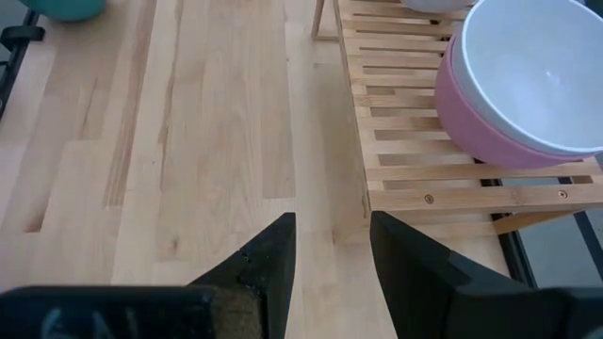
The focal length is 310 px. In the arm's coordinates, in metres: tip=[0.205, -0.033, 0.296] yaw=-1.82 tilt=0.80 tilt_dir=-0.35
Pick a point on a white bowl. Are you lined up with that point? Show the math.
White bowl: at (529, 50)
Where the gripper would land if lowered vertically: (288, 286)
Error right in the picture ~ 0.208 m
Error up in the picture ~ 0.190 m
Picture right, in the arm's axes = (cos(yaw), sin(yaw)) = (cos(-1.82), sin(-1.82)) = (-0.247, -0.969)
Picture up, in the arm's axes = (-sin(yaw), cos(yaw)) = (0.969, -0.247)
Move = error right * picture right + error up * picture up = 0.208 * (-0.247, -0.969) + 0.190 * (0.969, -0.247) = (0.133, -0.248) m
New position = tip + move = (0.205, -0.033) + (0.133, -0.248) = (0.338, -0.281) m
Distance to move = sqrt(0.133**2 + (-0.248)**2) = 0.281 m
Lined up (within 0.02 m)? 0.281 >= 0.02, so no
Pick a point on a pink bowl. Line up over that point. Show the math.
Pink bowl: at (478, 137)
Where the gripper would land if lowered vertically: (288, 286)
Error right in the picture ~ 0.139 m
Error up in the picture ~ 0.096 m
Picture right, in the arm's axes = (cos(yaw), sin(yaw)) = (cos(-1.82), sin(-1.82)) = (-0.247, -0.969)
Picture up, in the arm's axes = (-sin(yaw), cos(yaw)) = (0.969, -0.247)
Move = error right * picture right + error up * picture up = 0.139 * (-0.247, -0.969) + 0.096 * (0.969, -0.247) = (0.059, -0.158) m
New position = tip + move = (0.205, -0.033) + (0.059, -0.158) = (0.264, -0.191) m
Distance to move = sqrt(0.059**2 + (-0.158)**2) = 0.169 m
Lined up to begin with (within 0.02 m)? 0.169 >= 0.02, so no
